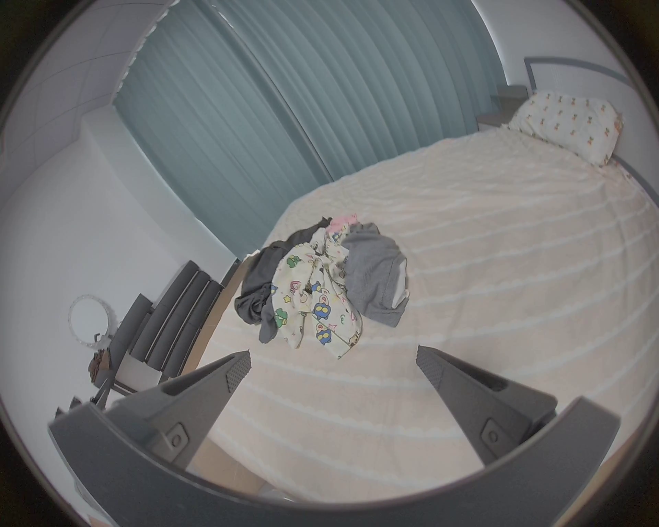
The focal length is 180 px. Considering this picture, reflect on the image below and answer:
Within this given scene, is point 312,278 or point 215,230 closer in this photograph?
point 312,278

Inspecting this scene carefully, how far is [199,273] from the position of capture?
1.807 meters

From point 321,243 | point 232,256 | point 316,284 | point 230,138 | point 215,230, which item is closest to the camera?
point 316,284

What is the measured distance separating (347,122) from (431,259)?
4.173ft

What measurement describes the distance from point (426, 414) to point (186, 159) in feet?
7.795

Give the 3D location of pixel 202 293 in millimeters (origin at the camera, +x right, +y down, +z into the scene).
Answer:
(-1474, 349, 1782)

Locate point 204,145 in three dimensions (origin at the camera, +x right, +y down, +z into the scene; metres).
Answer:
(-1.187, -1.123, 1.268)

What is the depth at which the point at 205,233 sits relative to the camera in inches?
76.97

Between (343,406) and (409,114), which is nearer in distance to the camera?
(343,406)

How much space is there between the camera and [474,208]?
15.77 inches

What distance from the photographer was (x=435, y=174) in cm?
62.1

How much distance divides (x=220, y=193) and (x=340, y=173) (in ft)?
4.197

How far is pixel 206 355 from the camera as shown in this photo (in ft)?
1.849

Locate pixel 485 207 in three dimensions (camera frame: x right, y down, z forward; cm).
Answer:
(43.1, -15.6, 37.9)

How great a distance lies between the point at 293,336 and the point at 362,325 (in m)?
0.169

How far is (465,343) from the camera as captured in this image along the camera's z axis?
0.227m

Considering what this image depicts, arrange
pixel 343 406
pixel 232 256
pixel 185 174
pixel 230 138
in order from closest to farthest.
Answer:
pixel 343 406 → pixel 230 138 → pixel 185 174 → pixel 232 256

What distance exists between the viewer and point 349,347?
341mm

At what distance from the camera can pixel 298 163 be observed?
4.484 feet

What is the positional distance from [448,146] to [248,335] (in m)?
1.301

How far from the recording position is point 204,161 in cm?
138.4

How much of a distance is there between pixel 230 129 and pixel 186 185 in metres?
0.874

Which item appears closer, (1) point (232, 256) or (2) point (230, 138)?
(2) point (230, 138)
